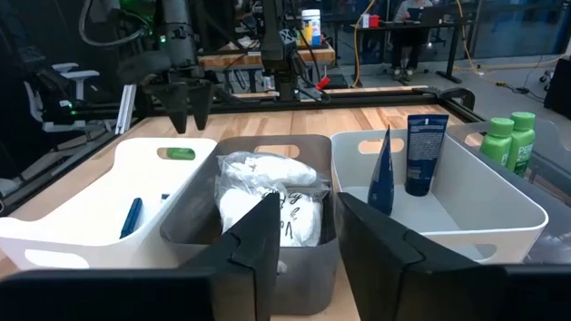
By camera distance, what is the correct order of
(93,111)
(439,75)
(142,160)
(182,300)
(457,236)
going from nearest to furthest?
(182,300)
(457,236)
(142,160)
(93,111)
(439,75)

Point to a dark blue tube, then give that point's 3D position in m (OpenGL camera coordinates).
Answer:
(420, 153), at (0.160, 0.008, -0.349)

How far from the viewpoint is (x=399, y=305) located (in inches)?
2.40

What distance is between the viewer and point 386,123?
61.0 centimetres

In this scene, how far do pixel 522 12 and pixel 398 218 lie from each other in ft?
17.773

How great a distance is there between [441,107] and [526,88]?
371.5 centimetres

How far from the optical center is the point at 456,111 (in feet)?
2.098

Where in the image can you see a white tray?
(496, 193)

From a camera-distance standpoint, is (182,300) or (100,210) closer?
(182,300)

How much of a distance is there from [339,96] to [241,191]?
0.554 m

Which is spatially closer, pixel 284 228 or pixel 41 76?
pixel 284 228

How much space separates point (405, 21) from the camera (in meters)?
3.534

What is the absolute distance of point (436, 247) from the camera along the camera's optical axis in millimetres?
65

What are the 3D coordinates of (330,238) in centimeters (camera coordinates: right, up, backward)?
(4.6, -7.9, -29.7)

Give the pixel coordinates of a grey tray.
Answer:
(201, 235)

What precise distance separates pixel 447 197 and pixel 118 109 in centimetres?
76.4

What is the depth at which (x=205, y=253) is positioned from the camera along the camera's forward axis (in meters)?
0.065

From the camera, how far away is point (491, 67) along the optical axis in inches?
169.48

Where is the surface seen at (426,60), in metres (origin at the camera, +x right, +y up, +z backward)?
(2.162, 1.540, -4.513)

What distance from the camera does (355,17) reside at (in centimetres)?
384.8
